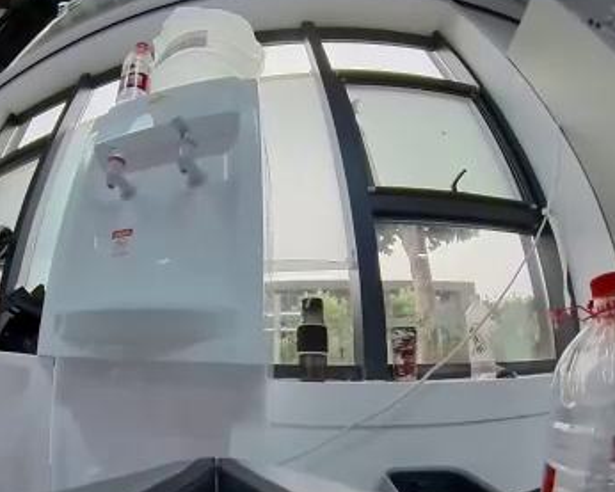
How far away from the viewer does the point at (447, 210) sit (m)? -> Around 1.116 m
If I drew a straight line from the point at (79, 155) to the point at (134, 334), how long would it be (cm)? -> Around 169.3 cm
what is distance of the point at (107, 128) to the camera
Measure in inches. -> Around 14.6 in
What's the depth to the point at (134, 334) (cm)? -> Around 21.3 cm
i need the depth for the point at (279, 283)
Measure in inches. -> Around 37.5 in
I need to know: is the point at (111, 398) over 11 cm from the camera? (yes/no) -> Yes
